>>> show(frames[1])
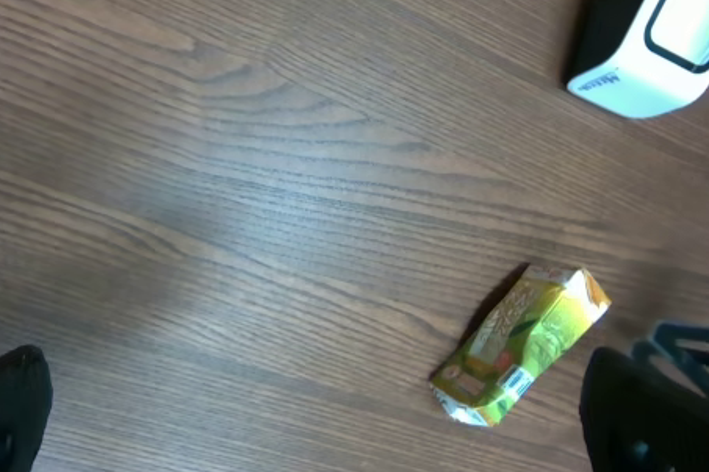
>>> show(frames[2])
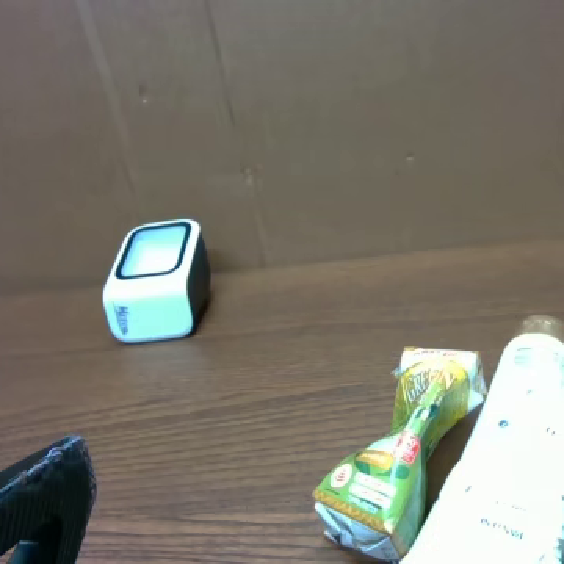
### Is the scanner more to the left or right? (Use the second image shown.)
left

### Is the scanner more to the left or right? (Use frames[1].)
right

